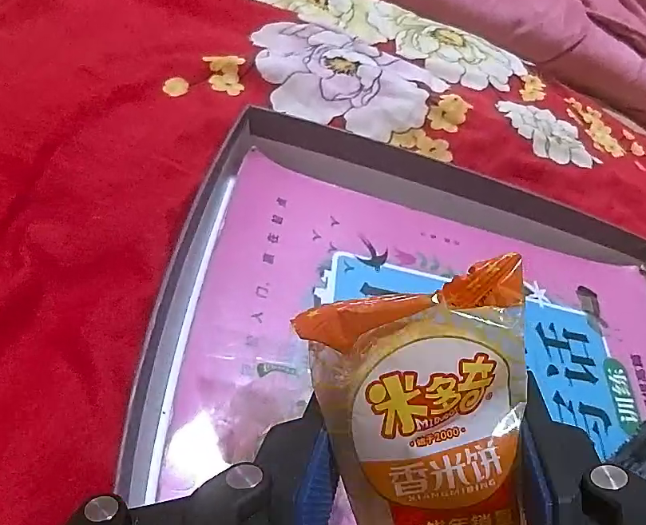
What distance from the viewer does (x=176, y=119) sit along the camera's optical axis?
0.892 feet

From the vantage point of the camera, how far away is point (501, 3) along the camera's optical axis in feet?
1.770

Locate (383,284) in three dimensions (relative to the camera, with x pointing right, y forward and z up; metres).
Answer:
(0.030, 0.240, -0.011)

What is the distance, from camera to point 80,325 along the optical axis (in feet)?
0.585

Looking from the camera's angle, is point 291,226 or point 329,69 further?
point 329,69

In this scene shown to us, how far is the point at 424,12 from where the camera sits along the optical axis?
0.520 metres

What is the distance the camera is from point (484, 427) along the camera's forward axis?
0.087 metres

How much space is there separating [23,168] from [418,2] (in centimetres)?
47.2

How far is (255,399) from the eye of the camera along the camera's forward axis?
0.182 meters

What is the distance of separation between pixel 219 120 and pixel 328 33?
0.153 metres

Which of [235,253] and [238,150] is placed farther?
[238,150]

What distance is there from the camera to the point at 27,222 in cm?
19.6

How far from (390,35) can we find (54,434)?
0.436m

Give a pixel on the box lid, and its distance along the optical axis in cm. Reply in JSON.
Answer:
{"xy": [178, 284], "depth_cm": 18.5}

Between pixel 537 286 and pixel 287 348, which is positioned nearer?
pixel 287 348

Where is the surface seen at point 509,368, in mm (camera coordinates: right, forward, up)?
(36, 91, -21)

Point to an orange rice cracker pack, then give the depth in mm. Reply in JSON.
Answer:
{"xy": [442, 460], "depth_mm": 86}

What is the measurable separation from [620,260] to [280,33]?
0.312 m

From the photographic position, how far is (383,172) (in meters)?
0.280
